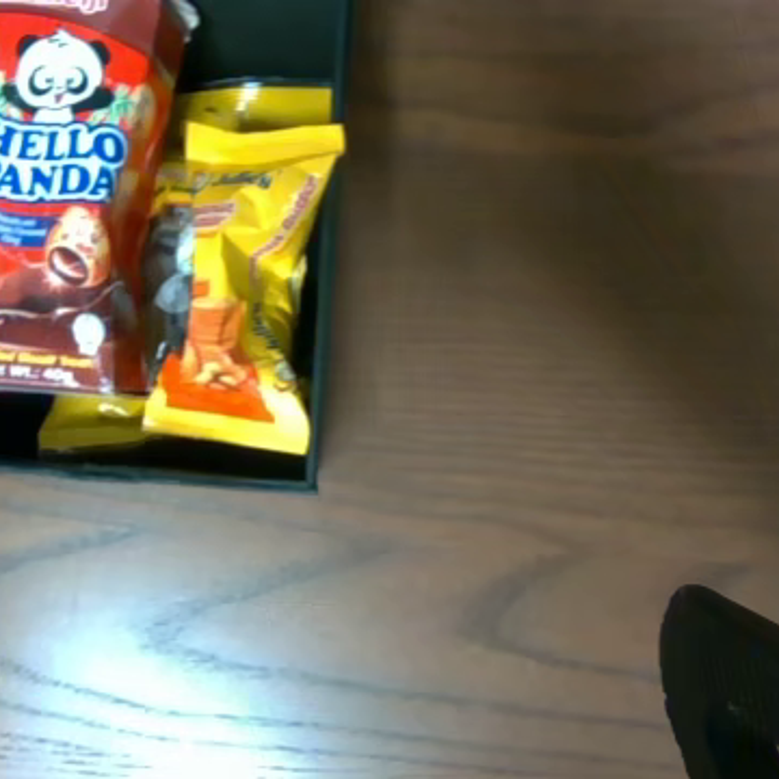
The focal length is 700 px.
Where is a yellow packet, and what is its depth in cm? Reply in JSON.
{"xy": [223, 399], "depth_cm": 23.8}
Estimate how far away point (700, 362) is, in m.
0.319
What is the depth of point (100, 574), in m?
0.312
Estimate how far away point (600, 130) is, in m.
0.326
